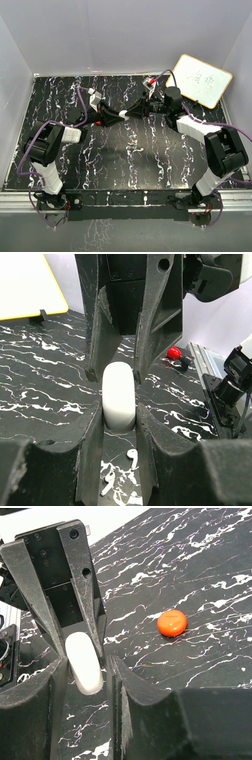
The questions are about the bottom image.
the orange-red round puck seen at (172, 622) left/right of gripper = right
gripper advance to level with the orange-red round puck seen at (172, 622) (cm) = 15.3
